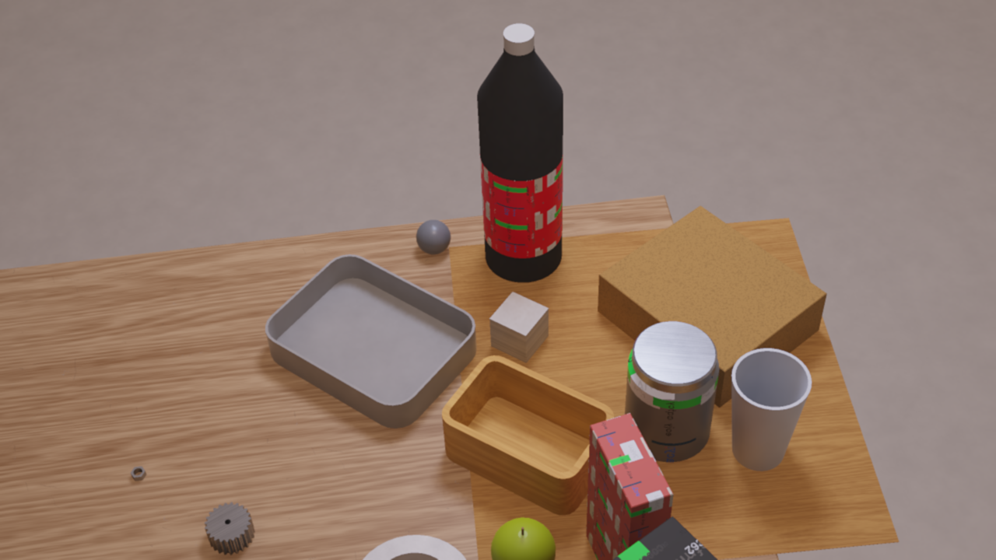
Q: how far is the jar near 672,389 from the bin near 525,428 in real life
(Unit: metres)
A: My estimate is 0.18 m.
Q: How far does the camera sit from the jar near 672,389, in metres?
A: Its depth is about 1.26 m.
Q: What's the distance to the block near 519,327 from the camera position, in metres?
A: About 1.41 m from the camera.
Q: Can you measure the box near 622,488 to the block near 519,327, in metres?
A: My estimate is 0.33 m.
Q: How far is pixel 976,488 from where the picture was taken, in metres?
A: Approximately 2.16 m.
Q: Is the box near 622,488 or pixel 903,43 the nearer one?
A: The box near 622,488 is in front.
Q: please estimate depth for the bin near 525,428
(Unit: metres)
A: It's roughly 1.38 m from the lens.
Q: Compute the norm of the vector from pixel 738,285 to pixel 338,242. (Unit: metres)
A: That's roughly 0.46 m.
